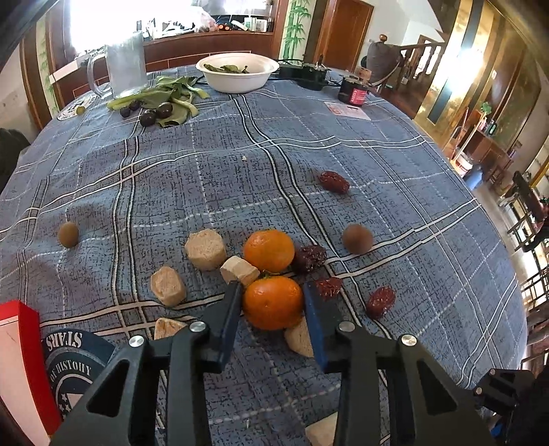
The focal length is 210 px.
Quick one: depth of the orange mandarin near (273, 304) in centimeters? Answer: 10.3
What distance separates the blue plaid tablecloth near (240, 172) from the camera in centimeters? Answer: 19.1
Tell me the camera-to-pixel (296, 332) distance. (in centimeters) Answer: 11.1
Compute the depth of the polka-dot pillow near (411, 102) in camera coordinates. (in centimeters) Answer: polka-dot pillow not visible
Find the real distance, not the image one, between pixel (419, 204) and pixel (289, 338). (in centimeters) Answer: 22.4
